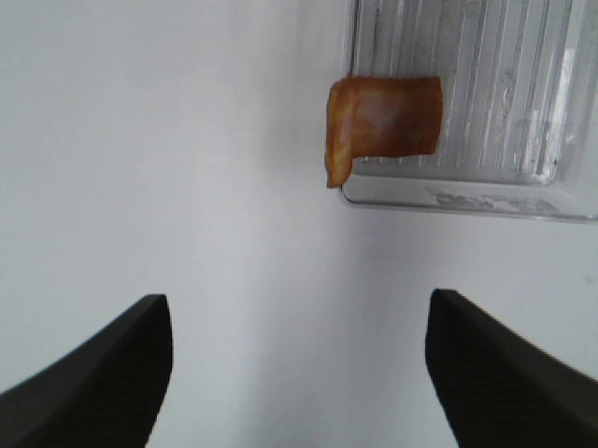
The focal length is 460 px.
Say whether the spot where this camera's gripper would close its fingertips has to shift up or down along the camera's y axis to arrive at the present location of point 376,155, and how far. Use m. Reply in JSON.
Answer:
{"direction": "up", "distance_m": 0.059}

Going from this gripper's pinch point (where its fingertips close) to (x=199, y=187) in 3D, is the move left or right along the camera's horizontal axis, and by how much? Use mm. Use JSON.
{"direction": "left", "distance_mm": 58}

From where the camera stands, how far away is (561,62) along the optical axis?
252 millimetres

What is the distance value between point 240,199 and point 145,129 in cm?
6.8

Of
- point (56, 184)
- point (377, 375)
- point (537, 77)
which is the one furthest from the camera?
point (377, 375)

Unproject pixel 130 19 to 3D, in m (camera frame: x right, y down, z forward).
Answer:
(-0.092, -0.102, 0.256)

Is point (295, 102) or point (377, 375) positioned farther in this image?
point (377, 375)

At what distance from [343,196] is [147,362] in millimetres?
186

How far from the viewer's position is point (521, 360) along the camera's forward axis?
84 millimetres

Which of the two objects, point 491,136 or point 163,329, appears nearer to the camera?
point 163,329

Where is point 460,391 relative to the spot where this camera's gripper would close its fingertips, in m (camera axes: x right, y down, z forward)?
(0.036, 0.009, -0.019)

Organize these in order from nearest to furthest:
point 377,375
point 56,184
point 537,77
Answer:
point 537,77 < point 56,184 < point 377,375

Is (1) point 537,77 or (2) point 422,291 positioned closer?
(1) point 537,77

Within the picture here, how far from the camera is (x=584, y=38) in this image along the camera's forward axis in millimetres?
248

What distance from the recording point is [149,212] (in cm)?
28.0

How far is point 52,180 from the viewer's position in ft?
0.91

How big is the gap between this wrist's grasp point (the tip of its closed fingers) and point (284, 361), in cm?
19.2

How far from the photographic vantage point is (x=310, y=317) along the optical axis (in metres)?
0.29

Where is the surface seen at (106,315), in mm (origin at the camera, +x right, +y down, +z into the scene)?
(-121, 72, 296)

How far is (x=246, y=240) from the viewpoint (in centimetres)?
28.2

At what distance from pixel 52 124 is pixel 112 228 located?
6.9 cm

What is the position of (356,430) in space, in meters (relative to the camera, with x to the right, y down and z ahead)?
(0.039, 0.151, 0.308)

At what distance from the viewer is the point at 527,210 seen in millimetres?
268

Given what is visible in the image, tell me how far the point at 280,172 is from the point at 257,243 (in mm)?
46

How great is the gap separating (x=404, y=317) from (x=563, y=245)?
0.10 metres

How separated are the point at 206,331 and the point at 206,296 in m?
0.02

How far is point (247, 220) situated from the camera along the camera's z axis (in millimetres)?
279
